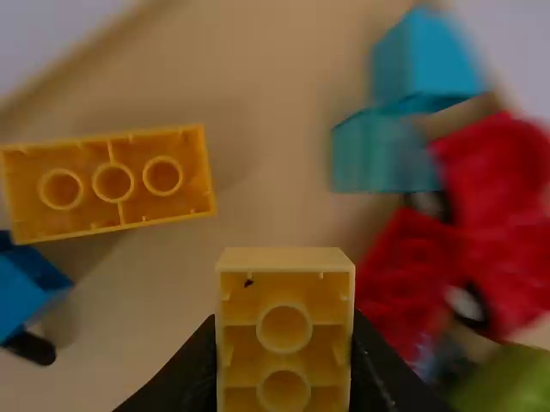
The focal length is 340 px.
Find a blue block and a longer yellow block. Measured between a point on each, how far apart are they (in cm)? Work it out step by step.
Blue block: at (18, 292), depth ~ 10.6 cm
Longer yellow block: at (138, 202), depth ~ 12.3 cm
Difference in the image plane ~ 4.3 cm
Depth difference = 12.3 - 10.6 = 1.7 cm
Distance = sqrt(difference in the image plane**2 + depth difference**2) = sqrt(4.3**2 + 1.7**2) = 4.6 cm
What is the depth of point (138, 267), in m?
0.142
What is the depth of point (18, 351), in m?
0.124
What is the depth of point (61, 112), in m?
0.134
